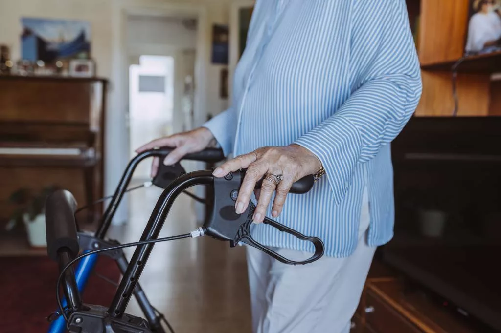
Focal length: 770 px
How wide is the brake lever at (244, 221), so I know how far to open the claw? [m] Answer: 0.08
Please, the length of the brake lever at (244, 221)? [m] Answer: 0.21
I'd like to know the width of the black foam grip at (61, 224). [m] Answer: 0.06
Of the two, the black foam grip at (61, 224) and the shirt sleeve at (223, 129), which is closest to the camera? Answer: black foam grip
